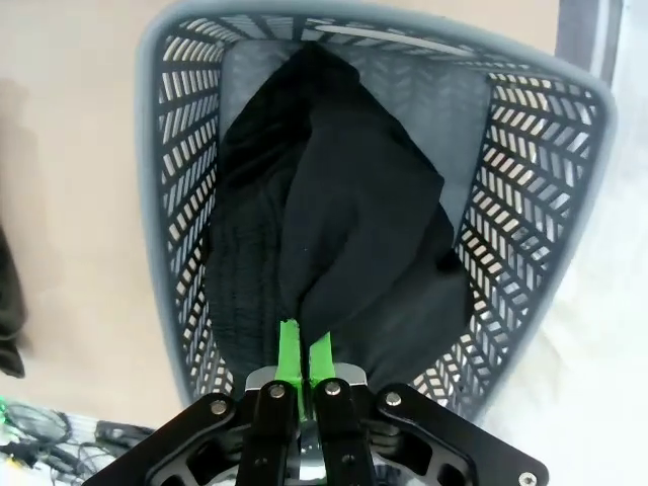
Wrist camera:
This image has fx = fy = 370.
Query: What's the camera's distance to the basket at column 160, row 203?
Result: About 15.2 centimeters from the camera.
Query: Which one is more distant from the lens: the spot at column 331, row 190 or the spot at column 525, row 264?
Result: It would be the spot at column 525, row 264.
Query: Which has the larger depth value, the spot at column 147, row 108 or the spot at column 590, row 375?
Result: The spot at column 590, row 375 is the farther one.
Query: Give the depth of the spot at column 145, row 456 relative to the camera.
Result: I'd say 7.5 centimeters.
Query: Find the distance between the spot at column 172, row 29 and the camera.
Result: I'd say 11.5 centimeters.
